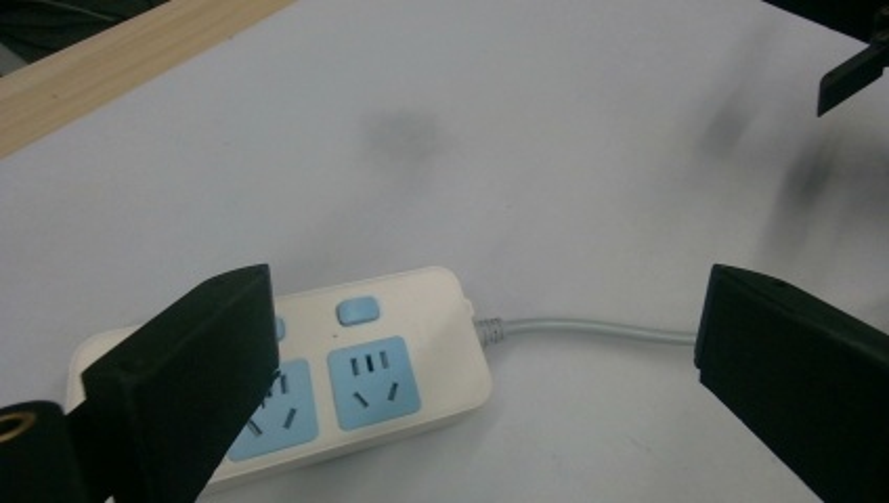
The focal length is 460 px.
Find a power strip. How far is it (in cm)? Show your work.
Pixel: (384, 376)
Endpoints: (308, 291), (353, 451)
Size in pixels = √((353 - 308)² + (451 - 291)²) = 166 px
Physical size ≈ 7.2 cm
Distance = focal length × physical size / size in pixels = 460 × 7.2 / 166 = 20.0 cm
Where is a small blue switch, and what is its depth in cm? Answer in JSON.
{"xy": [357, 309], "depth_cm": 20.7}
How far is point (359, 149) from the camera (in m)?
0.29
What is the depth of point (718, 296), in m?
0.08
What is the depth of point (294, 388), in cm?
18.7
